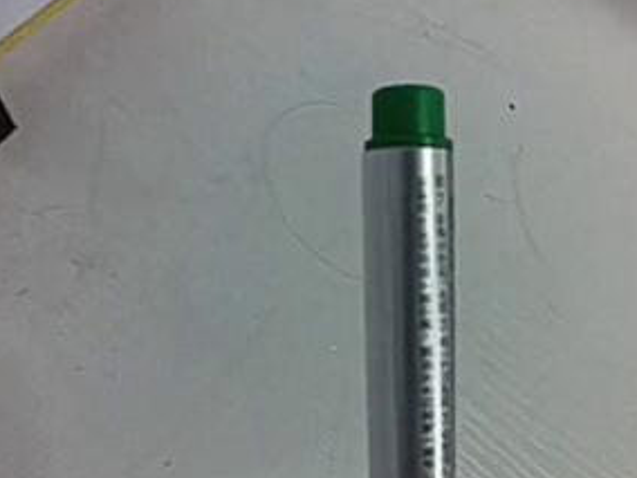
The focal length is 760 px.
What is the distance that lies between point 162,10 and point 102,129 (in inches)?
2.64

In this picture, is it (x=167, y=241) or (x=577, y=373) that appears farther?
(x=577, y=373)

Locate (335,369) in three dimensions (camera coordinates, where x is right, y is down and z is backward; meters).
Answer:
(0.006, 0.048, -0.282)

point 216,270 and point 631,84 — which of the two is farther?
point 631,84

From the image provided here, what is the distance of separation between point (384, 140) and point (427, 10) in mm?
310

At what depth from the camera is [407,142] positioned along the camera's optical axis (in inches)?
3.48

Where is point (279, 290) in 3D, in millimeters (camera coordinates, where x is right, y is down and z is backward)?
(-15, 19, -288)

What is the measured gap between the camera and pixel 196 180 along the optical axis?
11.64 inches

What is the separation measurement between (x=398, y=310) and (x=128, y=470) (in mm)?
183

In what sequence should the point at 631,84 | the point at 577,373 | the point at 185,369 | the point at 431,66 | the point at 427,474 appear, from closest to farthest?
1. the point at 427,474
2. the point at 185,369
3. the point at 577,373
4. the point at 431,66
5. the point at 631,84

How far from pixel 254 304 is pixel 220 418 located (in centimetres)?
4.5

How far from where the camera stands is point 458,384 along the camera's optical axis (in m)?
0.30

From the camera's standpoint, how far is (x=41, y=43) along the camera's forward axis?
29.7 centimetres

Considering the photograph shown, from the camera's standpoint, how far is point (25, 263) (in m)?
0.26

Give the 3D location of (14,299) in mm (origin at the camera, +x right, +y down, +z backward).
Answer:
(-107, 20, -254)

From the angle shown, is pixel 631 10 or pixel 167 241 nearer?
pixel 167 241

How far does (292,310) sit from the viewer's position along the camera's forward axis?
28.6 cm

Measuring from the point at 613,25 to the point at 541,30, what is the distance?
6.3 centimetres

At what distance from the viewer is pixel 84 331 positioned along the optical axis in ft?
0.85

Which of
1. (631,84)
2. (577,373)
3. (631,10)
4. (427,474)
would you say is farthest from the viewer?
(631,10)

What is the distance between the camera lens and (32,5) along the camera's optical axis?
0.27m

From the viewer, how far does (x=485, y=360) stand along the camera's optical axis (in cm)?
30.4

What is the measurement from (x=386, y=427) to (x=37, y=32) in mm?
267
